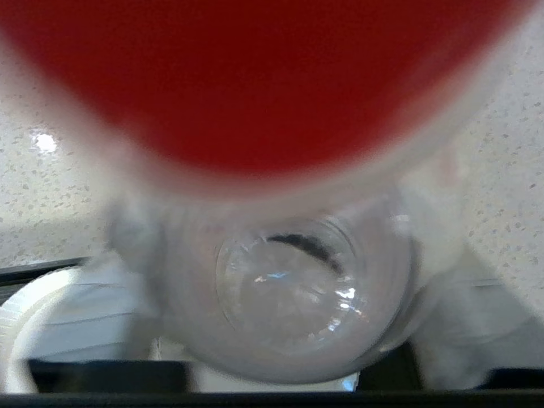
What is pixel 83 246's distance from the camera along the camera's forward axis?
0.230m

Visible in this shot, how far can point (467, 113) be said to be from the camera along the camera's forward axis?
10.28 inches

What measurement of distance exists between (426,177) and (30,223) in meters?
0.265

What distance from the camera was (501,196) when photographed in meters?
0.241

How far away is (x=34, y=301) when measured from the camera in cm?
18.3

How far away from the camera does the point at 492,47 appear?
280 millimetres

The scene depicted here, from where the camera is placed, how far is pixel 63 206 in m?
0.239

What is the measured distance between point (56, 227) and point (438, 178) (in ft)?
0.835

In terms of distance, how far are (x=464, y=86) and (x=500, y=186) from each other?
0.077 m

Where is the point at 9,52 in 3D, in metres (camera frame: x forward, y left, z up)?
(0.275, 0.211, 0.122)

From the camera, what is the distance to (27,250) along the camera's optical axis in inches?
8.93

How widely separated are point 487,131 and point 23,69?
347 millimetres

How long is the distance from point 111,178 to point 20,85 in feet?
0.380

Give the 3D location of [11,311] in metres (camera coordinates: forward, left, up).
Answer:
(0.180, 0.137, -0.057)

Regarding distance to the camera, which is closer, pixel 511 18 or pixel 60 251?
pixel 60 251

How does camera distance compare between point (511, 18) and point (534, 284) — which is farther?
point (511, 18)

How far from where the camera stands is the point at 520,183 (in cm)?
24.4

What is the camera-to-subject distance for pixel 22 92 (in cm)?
26.8

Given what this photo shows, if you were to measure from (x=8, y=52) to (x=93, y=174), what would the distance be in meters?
0.135

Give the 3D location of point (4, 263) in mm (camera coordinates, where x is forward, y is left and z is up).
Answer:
(223, 174, -39)
